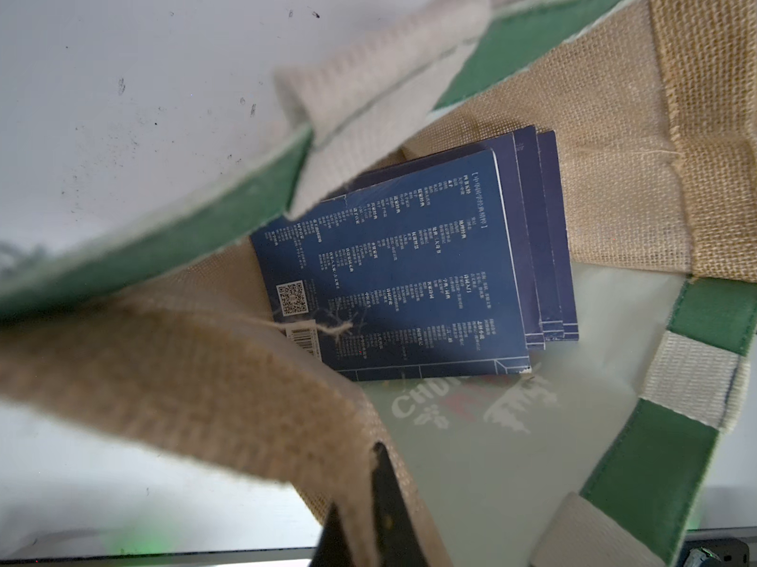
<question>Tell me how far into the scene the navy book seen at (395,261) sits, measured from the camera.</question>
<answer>21.4 centimetres.</answer>
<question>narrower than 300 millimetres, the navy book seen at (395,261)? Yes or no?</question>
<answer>Yes.</answer>
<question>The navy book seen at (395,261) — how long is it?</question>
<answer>17.8 centimetres.</answer>
